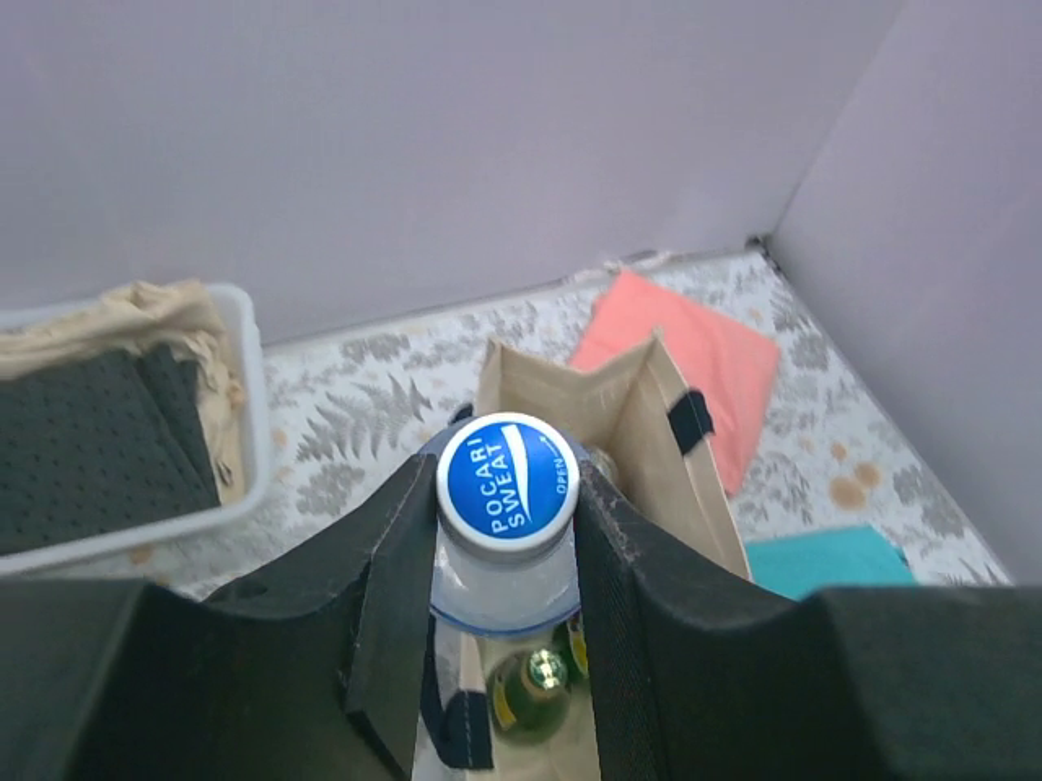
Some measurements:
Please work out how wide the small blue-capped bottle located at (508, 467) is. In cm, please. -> Probably around 2.6 centimeters.
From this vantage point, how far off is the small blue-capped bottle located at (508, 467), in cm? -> 12.7 centimeters or so.
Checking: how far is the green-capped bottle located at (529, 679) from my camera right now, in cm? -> I'd say 39.6 centimeters.
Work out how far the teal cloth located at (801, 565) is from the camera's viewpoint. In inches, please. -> It's about 24.1 inches away.
